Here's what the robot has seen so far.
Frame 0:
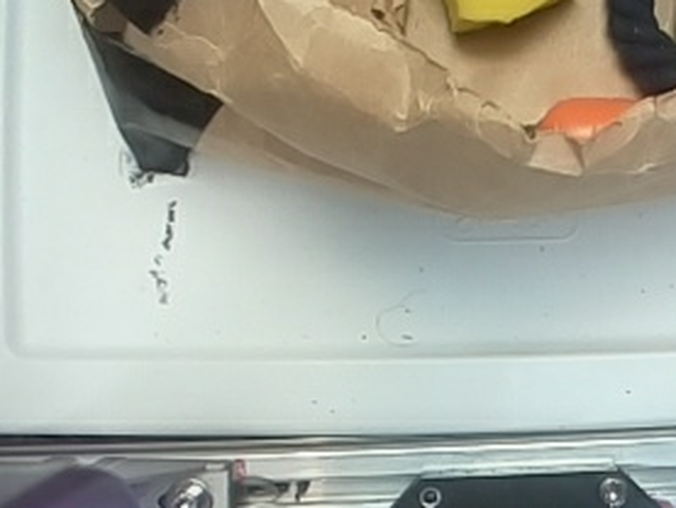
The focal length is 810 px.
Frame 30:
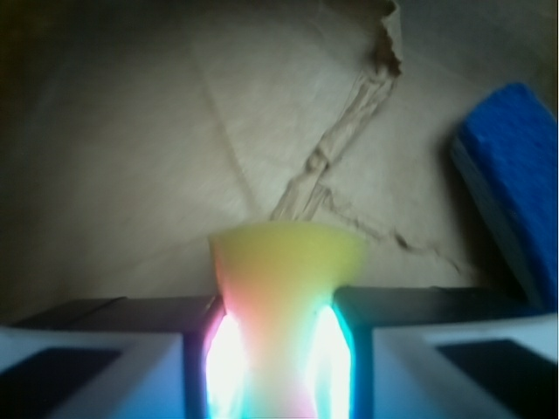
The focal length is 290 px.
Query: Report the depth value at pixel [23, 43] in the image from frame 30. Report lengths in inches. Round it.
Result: 3 in
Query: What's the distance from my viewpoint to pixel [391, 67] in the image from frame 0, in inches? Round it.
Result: 6 in
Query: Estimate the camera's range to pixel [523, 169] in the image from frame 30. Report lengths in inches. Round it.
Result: 3 in
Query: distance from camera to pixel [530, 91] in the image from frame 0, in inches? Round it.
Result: 11 in
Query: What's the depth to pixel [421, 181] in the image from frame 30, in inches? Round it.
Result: 3 in
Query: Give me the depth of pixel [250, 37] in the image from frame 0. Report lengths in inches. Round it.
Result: 7 in
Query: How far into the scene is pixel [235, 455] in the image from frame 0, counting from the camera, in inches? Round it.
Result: 11 in
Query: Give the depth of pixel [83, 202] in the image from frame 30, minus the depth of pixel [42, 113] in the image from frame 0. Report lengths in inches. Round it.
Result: -9 in
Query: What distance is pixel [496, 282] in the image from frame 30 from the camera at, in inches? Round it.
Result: 3 in
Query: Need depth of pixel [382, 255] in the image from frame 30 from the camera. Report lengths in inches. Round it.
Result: 3 in
